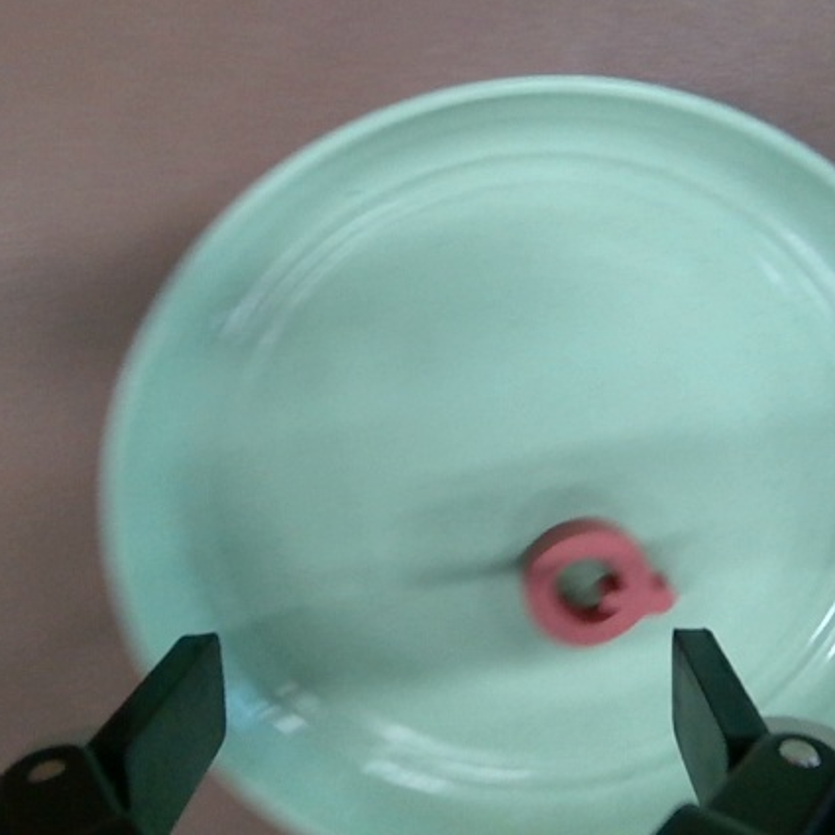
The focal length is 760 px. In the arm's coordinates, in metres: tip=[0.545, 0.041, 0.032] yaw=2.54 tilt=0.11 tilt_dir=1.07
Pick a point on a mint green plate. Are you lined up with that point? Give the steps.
Mint green plate: pixel (521, 305)
Where the gripper would land: (452, 569)
Offset right in the picture ≈ 0.018 m
Offset up in the picture ≈ 0.068 m
Picture right, in the arm's axes = (cos(yaw), sin(yaw)) = (cos(2.54), sin(2.54)) = (-0.824, 0.566)
Picture up, in the arm's axes = (-sin(yaw), cos(yaw)) = (-0.566, -0.824)
Move = offset right · picture right + offset up · picture up = 0.018 · (-0.824, 0.566) + 0.068 · (-0.566, -0.824) = (-0.053, -0.046) m
Target = tip + move = (0.545, 0.041) + (-0.053, -0.046) = (0.492, -0.005) m
Distance to move = √((-0.053)² + (-0.046)²) = 0.070 m
Lined up (within 0.02 m)? 0.070 ≥ 0.02, so no
